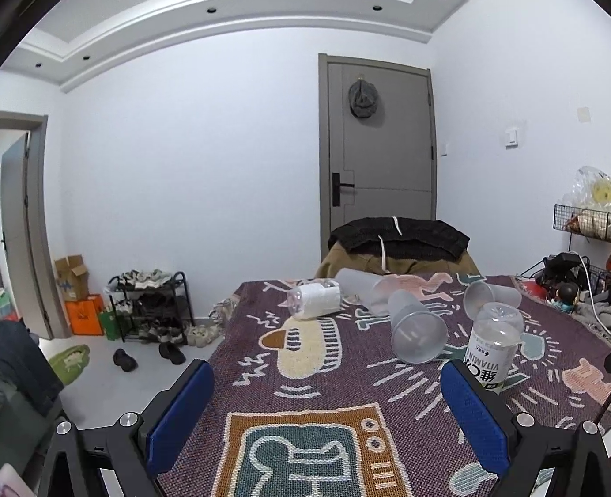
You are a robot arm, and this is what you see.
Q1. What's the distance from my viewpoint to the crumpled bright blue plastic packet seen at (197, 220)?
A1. I'd need a view that shows the crumpled bright blue plastic packet, and this one doesn't.

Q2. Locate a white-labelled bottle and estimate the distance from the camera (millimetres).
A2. (314, 299), 531 mm

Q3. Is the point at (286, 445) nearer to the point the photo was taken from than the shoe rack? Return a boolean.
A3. True

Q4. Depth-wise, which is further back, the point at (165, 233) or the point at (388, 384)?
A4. The point at (165, 233).

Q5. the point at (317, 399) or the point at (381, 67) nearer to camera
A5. The point at (317, 399).

